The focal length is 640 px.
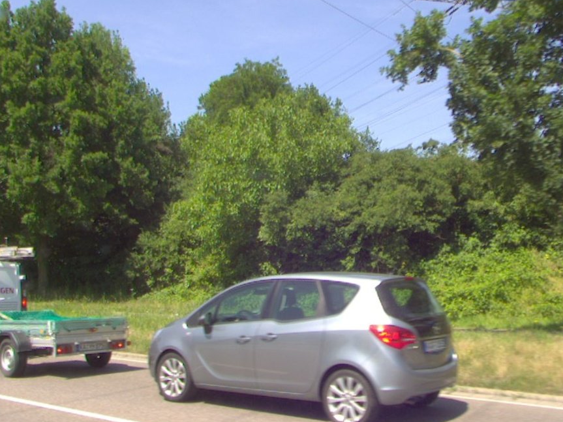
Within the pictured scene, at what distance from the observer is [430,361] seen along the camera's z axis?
21.7ft

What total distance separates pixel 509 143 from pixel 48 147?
78.9ft

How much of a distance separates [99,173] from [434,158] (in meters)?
19.3

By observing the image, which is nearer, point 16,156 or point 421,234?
point 421,234

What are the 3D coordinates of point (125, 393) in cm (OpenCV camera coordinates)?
(-211, 238, 862)

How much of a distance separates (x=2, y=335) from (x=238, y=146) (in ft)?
46.5

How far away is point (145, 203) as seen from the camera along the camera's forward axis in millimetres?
31117

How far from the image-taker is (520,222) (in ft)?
67.1

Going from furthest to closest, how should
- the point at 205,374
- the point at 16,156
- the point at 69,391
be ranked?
the point at 16,156 > the point at 69,391 > the point at 205,374

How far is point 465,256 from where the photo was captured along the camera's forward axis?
20.5m

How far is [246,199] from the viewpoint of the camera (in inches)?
915

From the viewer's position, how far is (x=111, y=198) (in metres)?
31.4

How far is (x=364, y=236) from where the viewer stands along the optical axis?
828 inches

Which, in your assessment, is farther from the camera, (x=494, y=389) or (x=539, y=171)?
(x=539, y=171)

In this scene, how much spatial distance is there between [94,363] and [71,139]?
19.1 m

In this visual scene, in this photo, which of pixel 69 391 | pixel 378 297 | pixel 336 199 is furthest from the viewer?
pixel 336 199

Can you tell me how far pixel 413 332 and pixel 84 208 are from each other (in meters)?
24.6

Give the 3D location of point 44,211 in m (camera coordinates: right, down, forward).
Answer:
(-11.44, 0.10, 32.02)

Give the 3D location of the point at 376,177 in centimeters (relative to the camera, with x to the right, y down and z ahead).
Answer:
(342, -113, 2296)

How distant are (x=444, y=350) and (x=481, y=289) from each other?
11.7 meters

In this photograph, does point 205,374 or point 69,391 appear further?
point 69,391

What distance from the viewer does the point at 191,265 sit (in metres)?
29.4

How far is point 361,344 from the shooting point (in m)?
6.38
